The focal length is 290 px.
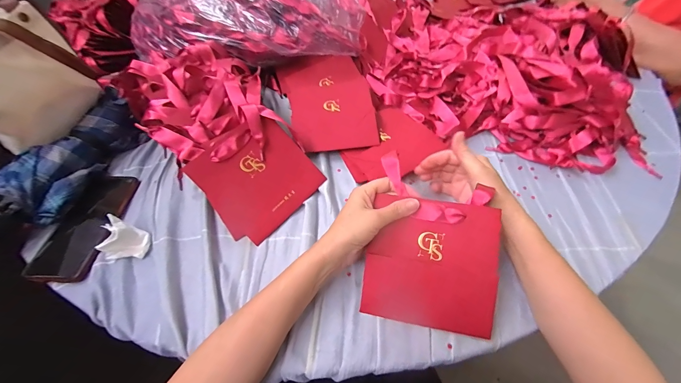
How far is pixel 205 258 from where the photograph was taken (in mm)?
368

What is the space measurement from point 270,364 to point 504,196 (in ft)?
1.050

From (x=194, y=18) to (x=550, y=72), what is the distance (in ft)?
1.956

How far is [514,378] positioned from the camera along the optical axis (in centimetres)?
94.5

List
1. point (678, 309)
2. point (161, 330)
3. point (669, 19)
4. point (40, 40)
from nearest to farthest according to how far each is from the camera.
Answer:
point (161, 330), point (40, 40), point (669, 19), point (678, 309)

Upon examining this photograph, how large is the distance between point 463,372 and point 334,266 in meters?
1.018

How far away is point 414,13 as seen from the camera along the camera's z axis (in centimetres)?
67.8

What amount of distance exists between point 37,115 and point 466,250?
2.091 ft

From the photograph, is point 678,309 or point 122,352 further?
point 678,309

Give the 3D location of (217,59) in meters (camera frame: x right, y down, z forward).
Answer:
(-0.209, -0.223, 0.487)

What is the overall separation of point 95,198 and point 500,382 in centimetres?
123.1

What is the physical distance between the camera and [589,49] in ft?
1.479

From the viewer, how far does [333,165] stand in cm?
47.0

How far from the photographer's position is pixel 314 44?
0.552 m

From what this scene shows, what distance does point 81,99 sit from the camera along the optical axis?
47.9 centimetres

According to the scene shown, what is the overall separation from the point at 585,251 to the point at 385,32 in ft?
1.700

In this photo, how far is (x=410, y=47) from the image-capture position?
0.595 meters

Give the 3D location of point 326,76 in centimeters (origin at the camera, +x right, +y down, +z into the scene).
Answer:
(-2.8, -22.7, 56.9)

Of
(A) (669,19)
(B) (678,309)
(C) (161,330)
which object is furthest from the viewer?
(B) (678,309)

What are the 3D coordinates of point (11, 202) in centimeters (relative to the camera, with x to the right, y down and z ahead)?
(-44.2, 1.5, 38.6)

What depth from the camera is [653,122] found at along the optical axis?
517 mm

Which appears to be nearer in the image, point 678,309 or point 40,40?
point 40,40

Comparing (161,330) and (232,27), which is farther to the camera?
(232,27)
